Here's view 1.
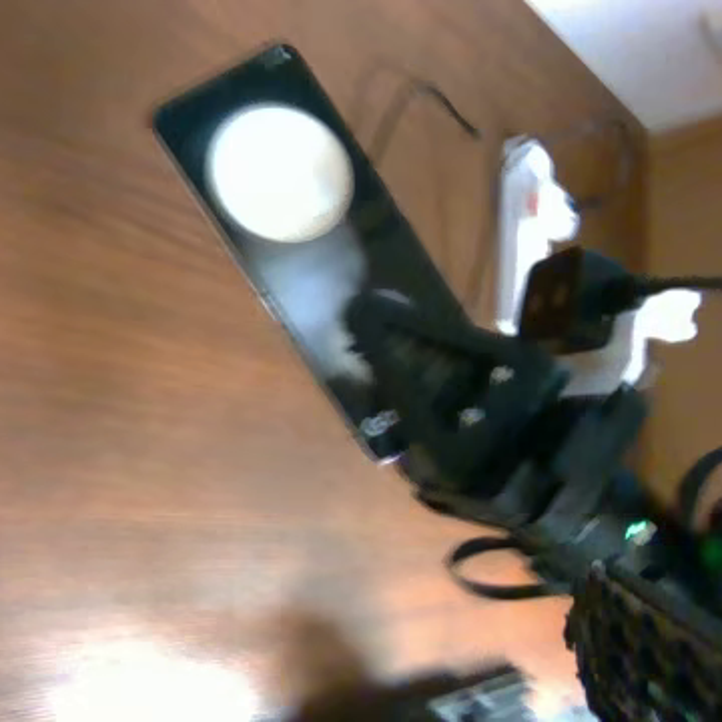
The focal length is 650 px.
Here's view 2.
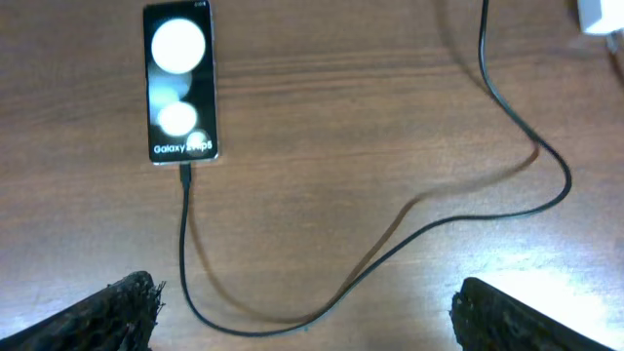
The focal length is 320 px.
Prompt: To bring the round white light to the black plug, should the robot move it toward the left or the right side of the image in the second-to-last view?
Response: Right

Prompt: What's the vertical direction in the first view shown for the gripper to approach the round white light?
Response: Up

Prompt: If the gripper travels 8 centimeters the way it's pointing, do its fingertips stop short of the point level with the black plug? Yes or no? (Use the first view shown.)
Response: Yes

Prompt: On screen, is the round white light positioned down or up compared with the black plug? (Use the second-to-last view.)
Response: Up

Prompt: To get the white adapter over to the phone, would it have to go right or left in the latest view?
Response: Left

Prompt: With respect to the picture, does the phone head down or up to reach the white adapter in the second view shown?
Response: Up

